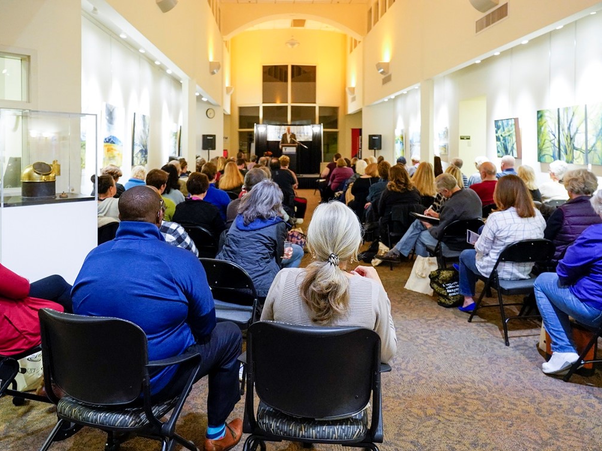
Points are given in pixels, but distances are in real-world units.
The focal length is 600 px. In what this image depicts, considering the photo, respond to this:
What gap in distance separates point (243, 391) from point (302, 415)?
4.81 feet

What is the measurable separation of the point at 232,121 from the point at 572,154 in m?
18.5

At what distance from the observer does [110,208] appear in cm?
537

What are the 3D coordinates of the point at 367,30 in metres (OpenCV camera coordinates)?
(2.15, -6.33, 19.41)

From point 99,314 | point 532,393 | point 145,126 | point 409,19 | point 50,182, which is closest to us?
point 99,314

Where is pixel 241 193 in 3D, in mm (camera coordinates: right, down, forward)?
(-653, -358, 6640)

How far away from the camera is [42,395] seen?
3261 mm

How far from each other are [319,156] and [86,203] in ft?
64.4

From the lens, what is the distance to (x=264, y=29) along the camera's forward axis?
23.6 meters

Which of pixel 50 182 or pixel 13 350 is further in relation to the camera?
pixel 50 182

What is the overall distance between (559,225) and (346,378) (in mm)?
3122

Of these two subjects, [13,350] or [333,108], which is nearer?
[13,350]

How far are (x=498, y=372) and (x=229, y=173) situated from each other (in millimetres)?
5065

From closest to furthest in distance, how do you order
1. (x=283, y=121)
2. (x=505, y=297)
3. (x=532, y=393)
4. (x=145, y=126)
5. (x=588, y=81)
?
(x=532, y=393) → (x=505, y=297) → (x=588, y=81) → (x=145, y=126) → (x=283, y=121)

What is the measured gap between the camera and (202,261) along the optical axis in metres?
3.60

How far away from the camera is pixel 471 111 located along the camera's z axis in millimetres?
12030

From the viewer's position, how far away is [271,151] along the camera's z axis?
23.8 m

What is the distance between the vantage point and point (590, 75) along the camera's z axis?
719cm

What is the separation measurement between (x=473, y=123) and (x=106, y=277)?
35.7 ft

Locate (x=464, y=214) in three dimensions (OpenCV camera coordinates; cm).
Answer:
(163, -11, 595)

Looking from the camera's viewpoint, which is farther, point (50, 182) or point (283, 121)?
point (283, 121)

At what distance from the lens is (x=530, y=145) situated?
8.97m

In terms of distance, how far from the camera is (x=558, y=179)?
7.22m
